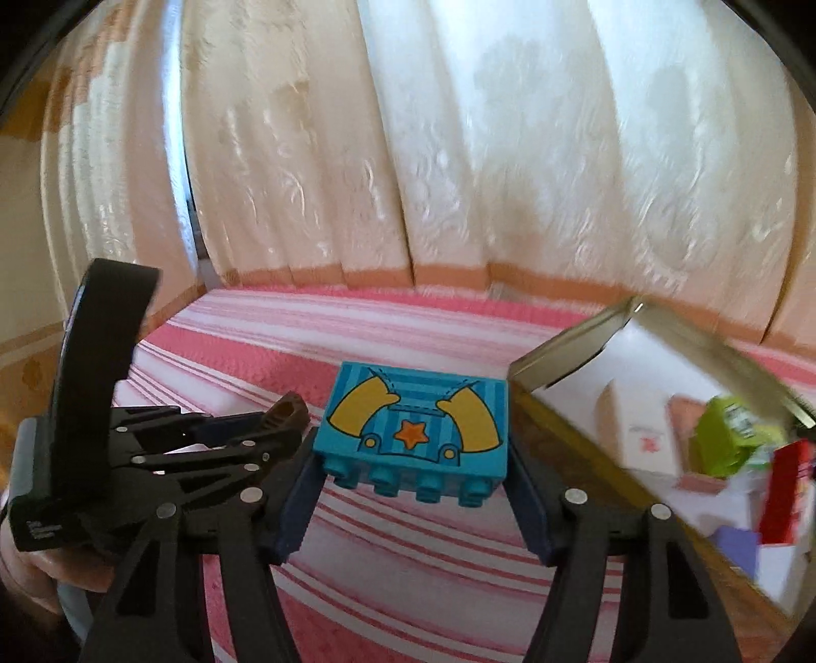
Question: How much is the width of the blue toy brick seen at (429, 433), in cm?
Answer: 4.2 cm

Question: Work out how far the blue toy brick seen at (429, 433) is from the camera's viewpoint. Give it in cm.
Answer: 9.8 cm

